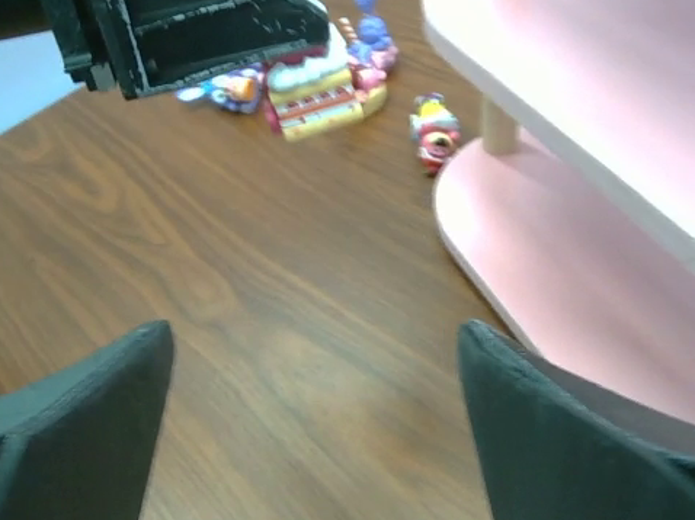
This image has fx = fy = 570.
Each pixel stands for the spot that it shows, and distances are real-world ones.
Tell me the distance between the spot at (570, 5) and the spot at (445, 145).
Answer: As the crow flies, the spot at (570, 5) to the spot at (445, 145) is 20.9 cm.
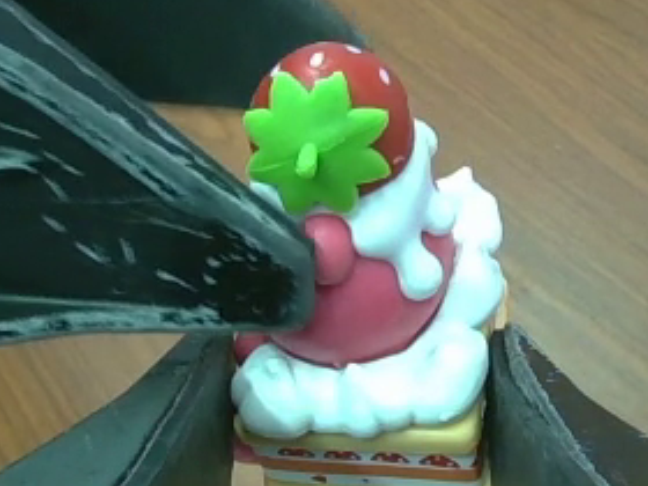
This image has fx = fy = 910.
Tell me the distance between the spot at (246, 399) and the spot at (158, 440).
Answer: As the crow flies, the spot at (246, 399) to the spot at (158, 440) is 3.4 cm.
